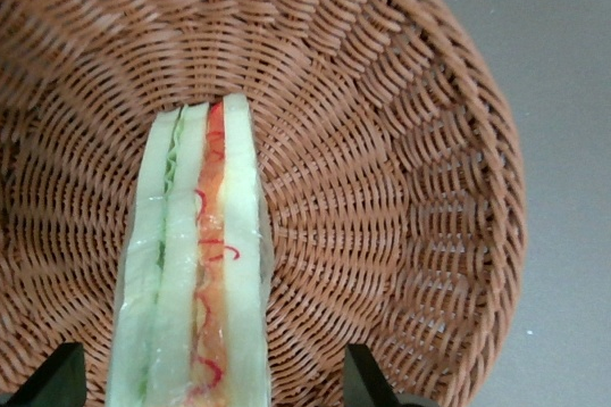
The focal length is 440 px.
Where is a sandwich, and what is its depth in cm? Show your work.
Location: (193, 282)
Edges: (117, 284), (269, 285)
Span in the image = sqrt((269 - 117)**2 + (285 - 284)**2) = 152 px
True span ~ 5.5 cm
Distance from the camera = focal length * true span / span in the image = 440 * 5.5 / 152 = 15.9 cm
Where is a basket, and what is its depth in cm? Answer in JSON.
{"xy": [384, 214], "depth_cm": 23.5}
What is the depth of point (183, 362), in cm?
13.5
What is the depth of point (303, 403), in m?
0.246
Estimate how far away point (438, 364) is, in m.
0.211
